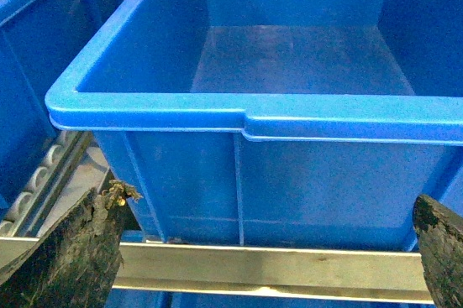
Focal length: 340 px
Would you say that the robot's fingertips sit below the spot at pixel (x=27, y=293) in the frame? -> No.
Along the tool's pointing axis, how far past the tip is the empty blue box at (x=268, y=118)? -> 6.9 cm in the pointing direction.
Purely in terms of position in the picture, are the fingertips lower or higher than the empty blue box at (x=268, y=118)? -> In the picture, the fingertips appear lower than the empty blue box at (x=268, y=118).
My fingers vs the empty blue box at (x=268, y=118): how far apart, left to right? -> Probably 0.5 cm to the right.
